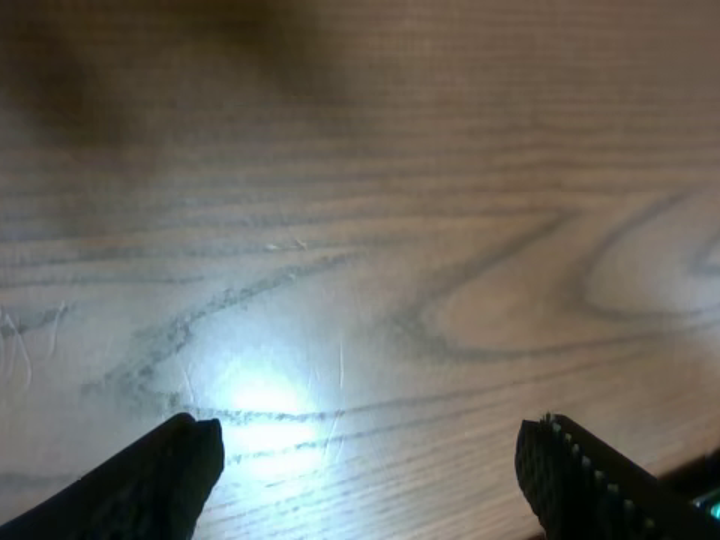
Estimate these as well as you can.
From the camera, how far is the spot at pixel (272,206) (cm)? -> About 18.1 centimeters
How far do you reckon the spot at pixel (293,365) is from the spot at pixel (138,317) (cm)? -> About 6.2 centimeters
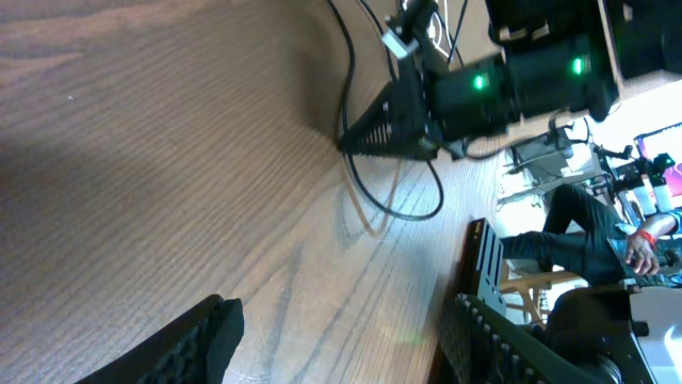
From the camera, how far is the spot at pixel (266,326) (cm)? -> About 23.0 centimeters
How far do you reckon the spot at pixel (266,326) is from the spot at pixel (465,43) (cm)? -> About 71.5 centimeters
